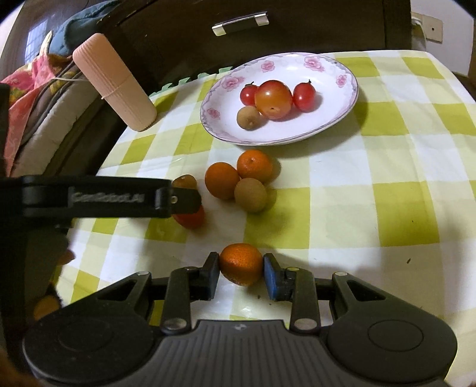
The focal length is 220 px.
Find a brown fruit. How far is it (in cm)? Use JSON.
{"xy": [250, 192], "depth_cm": 17.7}
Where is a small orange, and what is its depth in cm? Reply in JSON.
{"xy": [253, 163], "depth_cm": 19.0}
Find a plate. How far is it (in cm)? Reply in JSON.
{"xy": [334, 82], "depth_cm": 21.3}
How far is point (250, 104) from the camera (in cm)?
24.1
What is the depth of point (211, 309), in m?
0.162
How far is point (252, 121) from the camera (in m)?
0.220
